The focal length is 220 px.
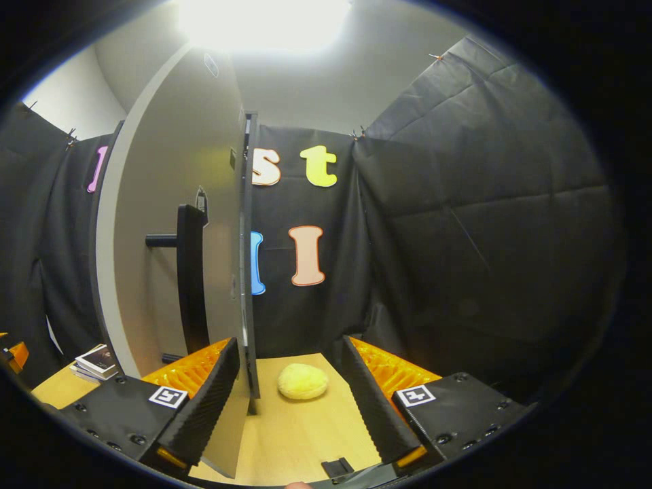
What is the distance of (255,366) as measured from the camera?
412 mm

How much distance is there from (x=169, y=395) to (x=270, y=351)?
3.497ft

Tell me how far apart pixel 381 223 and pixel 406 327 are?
1.791ft

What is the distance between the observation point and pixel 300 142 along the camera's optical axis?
1.06m

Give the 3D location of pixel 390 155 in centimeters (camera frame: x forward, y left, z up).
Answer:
(87.1, -30.1, 44.7)

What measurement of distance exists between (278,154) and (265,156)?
0.07 m

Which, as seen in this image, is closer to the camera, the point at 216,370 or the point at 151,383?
the point at 151,383

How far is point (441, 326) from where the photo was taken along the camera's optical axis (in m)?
0.64

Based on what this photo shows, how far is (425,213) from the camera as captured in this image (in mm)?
705

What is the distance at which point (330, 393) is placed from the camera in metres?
0.57

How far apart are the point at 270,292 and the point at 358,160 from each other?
93.6cm

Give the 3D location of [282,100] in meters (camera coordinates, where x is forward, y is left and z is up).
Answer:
(1.061, 0.223, 1.024)

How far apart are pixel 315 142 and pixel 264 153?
318 mm

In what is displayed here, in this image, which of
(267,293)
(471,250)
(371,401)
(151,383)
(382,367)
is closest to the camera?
(151,383)

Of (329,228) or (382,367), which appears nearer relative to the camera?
(382,367)

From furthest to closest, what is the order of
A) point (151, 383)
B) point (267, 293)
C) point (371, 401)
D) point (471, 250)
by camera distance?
point (267, 293)
point (471, 250)
point (371, 401)
point (151, 383)

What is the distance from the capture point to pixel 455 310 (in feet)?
1.93

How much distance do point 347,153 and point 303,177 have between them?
0.36 meters

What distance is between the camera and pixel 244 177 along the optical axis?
0.43 meters

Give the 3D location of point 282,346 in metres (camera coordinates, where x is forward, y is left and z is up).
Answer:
(0.976, 0.201, -0.591)

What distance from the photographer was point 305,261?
1026mm

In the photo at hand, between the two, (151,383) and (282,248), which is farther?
(282,248)

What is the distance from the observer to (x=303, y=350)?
3.375 feet
